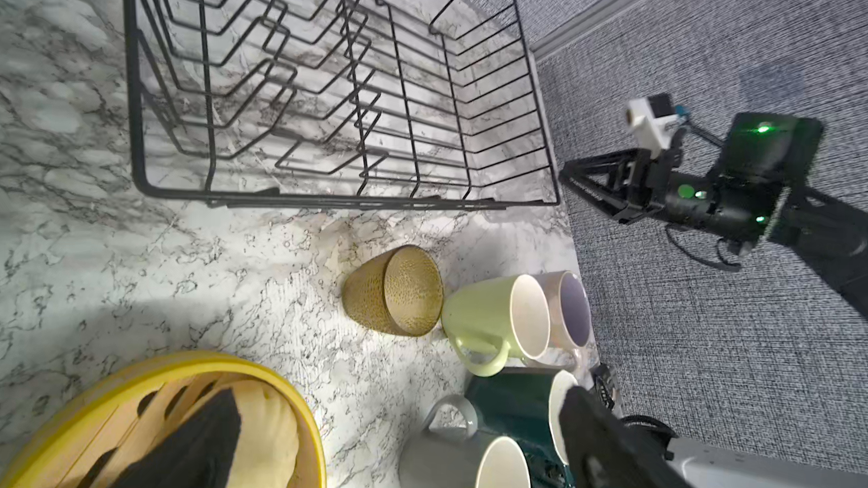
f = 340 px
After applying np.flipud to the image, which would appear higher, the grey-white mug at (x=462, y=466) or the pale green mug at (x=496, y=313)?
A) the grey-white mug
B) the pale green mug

A

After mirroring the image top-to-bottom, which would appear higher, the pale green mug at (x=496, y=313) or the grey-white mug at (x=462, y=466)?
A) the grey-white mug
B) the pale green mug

A

